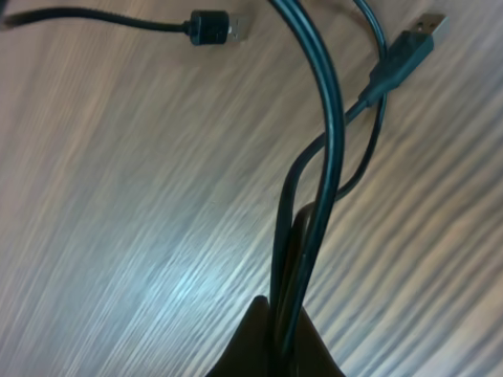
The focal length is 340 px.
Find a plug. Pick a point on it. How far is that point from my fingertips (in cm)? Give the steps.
Where the fingertips would meet: at (277, 312), depth ≈ 9.5 cm
Plug: at (418, 40), depth ≈ 14.4 cm
Ahead = object depth - fingertip depth = 14.4 - 9.5 = 4.9 cm
Right of the fingertips ≈ 6.0 cm
Down from the fingertips ≈ -9.8 cm
Straight-line distance = sqrt(ahead^2 + right^2 + down^2) = sqrt(4.9^2 + 6.0^2 + (-9.8)^2) = 12.5 cm
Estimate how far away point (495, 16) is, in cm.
14.1
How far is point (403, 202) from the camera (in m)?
0.161
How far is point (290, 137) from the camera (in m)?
0.172
